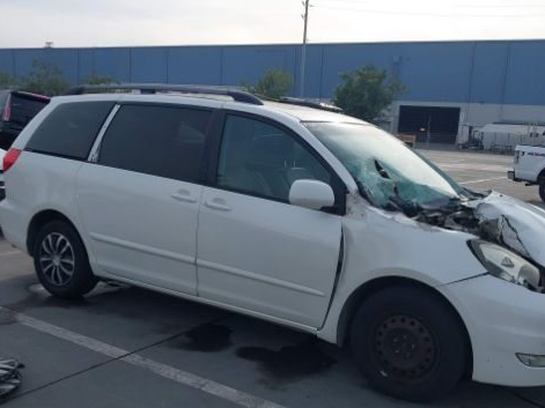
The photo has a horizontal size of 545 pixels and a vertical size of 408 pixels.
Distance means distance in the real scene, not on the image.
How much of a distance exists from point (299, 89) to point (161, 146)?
59.1 m

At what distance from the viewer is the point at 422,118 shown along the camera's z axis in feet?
200

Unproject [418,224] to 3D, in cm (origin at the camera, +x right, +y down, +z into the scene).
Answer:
(92, 13, 359)

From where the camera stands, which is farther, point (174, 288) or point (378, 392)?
point (174, 288)

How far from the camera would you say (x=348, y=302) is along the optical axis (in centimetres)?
377

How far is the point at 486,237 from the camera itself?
142 inches

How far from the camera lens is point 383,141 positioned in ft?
15.7

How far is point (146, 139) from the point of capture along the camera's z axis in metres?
4.82

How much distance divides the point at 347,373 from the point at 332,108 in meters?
2.46

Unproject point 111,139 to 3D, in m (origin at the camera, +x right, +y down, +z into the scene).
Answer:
(-1.35, -0.54, 5.02)

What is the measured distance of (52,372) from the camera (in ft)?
12.9

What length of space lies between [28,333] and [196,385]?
1611 millimetres

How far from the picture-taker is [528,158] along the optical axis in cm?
1419

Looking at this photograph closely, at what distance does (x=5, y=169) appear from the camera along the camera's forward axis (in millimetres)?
5623

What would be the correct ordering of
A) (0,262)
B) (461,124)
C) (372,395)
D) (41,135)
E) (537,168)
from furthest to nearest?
(461,124) → (537,168) → (0,262) → (41,135) → (372,395)

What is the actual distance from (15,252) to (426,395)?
5.42 metres

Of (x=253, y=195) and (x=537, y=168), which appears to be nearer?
(x=253, y=195)

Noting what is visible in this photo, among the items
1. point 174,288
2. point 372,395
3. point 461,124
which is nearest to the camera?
point 372,395

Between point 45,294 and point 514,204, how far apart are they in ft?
13.9

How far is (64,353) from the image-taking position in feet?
13.9

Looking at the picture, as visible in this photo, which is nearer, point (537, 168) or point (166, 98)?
point (166, 98)

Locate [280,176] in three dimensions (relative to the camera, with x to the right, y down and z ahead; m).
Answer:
(0.06, -0.19, 4.11)

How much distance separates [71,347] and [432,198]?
114 inches
